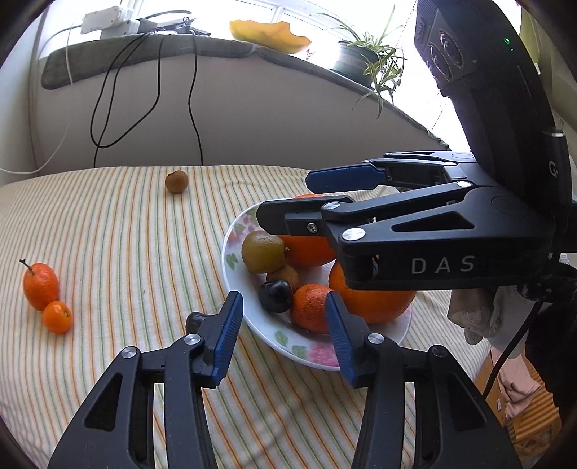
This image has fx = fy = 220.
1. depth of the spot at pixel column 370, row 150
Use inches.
About 22.8 inches
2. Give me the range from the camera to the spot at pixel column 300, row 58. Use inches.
About 13.1 inches
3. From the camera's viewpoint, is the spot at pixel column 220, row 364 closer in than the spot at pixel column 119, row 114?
Yep
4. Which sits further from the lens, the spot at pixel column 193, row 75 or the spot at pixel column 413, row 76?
The spot at pixel column 413, row 76
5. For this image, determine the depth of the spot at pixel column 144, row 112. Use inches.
About 11.0 inches
